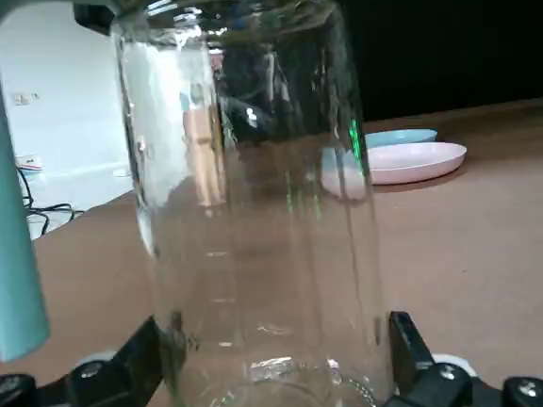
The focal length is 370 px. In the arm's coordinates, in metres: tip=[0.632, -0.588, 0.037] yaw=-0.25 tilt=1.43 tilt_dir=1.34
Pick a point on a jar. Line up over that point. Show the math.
Jar: pixel (241, 104)
Spot straight below the gripper: (298, 386)
Gap right in the image ≈ 0.006 m (measured parallel to the ground, though from here the point appears left of the landing spot)
Gap up in the image ≈ -0.032 m (measured parallel to the ground, though from here the point appears above the landing spot)
Image right, in the arm's axes = (cos(yaw), sin(yaw)) = (cos(-0.25), sin(-0.25)) = (0.969, -0.247)
Image up, in the arm's axes = (-sin(yaw), cos(yaw)) = (0.247, 0.969)
Move = gap right × image right + gap up × image up = 0.006 × (0.969, -0.247) + (-0.032) × (0.247, 0.969) = (-0.002, -0.032) m
New position = tip + move = (0.632, -0.588) + (-0.002, -0.032) = (0.630, -0.620) m
Distance to move = √((-0.002)² + (-0.032)²) = 0.032 m
Lined up before the move (within 0.02 m)? 0.032 ≥ 0.02, so no
